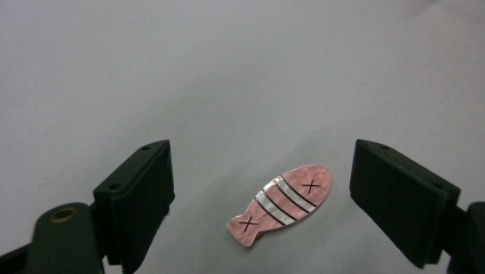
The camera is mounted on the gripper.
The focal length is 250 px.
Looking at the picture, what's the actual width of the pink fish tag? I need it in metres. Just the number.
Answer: 0.022
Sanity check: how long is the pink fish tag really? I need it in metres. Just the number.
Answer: 0.059
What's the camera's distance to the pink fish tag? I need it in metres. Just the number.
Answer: 0.126
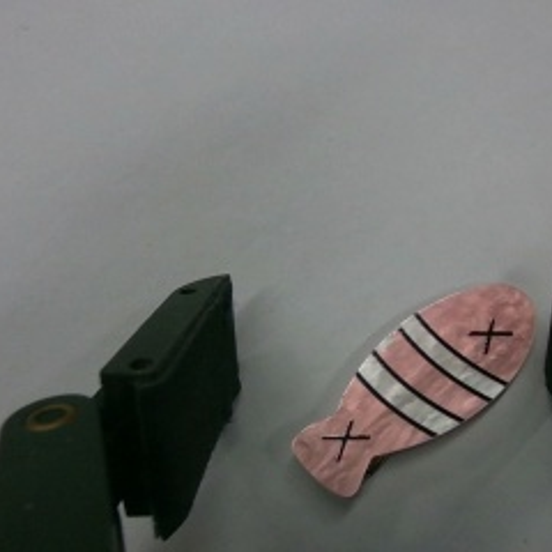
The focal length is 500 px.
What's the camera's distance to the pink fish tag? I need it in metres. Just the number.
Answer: 0.103
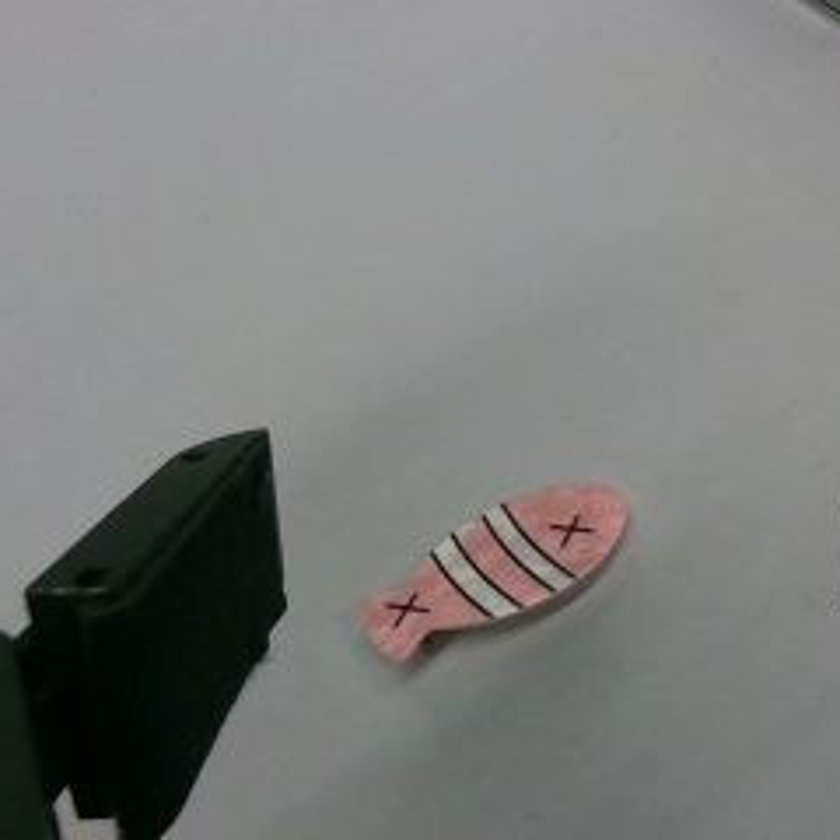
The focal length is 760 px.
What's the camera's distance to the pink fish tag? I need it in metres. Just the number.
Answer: 0.156
